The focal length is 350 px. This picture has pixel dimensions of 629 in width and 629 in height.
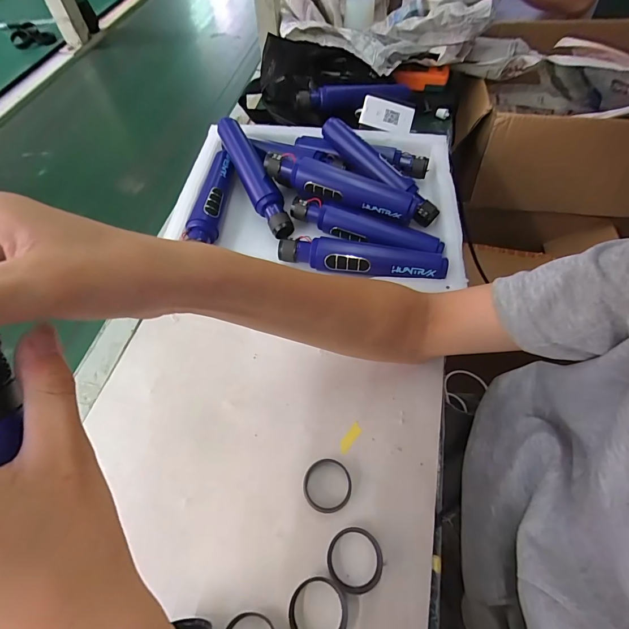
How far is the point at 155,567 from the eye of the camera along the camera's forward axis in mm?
284

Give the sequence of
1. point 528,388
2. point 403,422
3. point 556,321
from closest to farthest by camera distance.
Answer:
point 556,321 < point 403,422 < point 528,388

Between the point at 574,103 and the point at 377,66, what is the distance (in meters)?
0.570

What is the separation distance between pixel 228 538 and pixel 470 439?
0.312 metres

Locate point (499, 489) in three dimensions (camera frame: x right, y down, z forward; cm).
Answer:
(20.0, 19.0, 37.7)

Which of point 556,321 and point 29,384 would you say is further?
point 556,321

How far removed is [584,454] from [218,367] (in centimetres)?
40.7

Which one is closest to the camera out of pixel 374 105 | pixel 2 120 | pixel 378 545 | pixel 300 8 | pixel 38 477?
pixel 38 477

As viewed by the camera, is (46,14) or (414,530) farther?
(46,14)

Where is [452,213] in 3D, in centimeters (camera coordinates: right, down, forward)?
(17.6, -12.8, 44.1)

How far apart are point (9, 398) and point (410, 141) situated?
0.544 m

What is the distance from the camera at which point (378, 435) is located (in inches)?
13.43

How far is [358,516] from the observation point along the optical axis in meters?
0.302

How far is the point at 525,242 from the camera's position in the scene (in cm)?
81.8

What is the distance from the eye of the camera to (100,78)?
2.761 ft

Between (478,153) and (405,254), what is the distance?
1.600ft

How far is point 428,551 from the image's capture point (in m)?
0.291

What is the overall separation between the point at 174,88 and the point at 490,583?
3.579 feet

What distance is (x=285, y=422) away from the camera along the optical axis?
1.142 ft

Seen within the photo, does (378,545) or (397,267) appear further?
(397,267)

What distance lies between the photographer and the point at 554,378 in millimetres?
365

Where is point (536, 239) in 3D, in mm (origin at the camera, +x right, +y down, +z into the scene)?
(515, -174, 806)

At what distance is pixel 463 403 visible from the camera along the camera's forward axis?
51.5 cm
